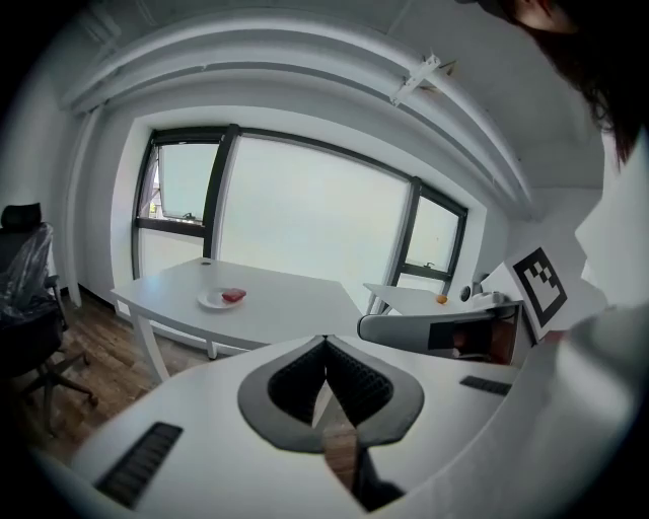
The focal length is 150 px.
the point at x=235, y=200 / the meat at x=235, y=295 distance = 0.96 m.
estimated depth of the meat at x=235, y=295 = 0.46 m.
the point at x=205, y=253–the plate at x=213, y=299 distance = 0.86 m.
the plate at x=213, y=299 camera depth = 0.43 m.
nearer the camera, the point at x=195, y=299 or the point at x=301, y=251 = The point at x=195, y=299.
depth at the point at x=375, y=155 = 1.09 m.
